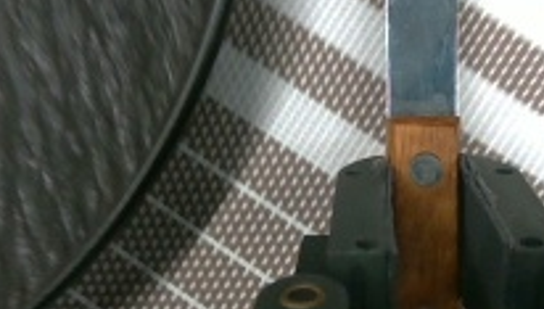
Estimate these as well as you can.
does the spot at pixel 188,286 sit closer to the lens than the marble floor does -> not in frame
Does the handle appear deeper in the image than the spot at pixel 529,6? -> nope
